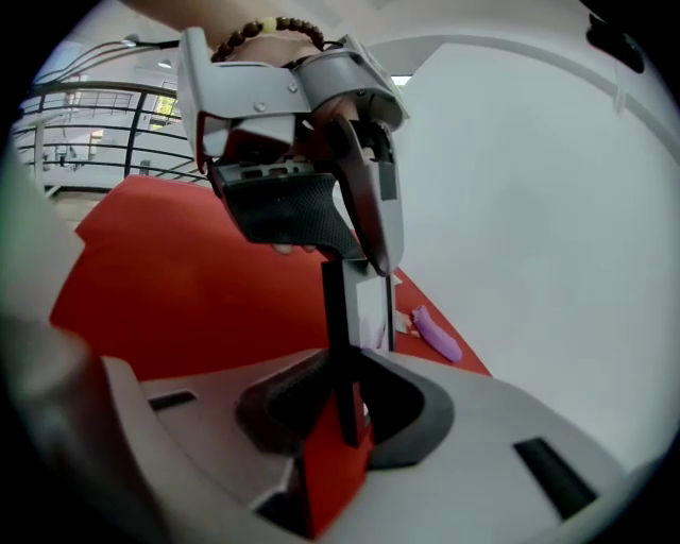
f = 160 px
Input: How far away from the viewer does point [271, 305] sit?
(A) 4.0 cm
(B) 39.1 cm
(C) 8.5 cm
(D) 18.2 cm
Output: (D)
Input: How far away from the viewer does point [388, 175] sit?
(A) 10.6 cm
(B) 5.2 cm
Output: (A)
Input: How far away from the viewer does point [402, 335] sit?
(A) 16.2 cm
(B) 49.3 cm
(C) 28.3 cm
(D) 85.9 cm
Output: (C)
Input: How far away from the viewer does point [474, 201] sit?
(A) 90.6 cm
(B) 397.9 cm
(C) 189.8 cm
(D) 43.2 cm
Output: (D)
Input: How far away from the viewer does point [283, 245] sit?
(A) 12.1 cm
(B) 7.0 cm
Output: (A)
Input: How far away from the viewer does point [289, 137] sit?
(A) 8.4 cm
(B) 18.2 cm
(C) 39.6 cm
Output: (A)
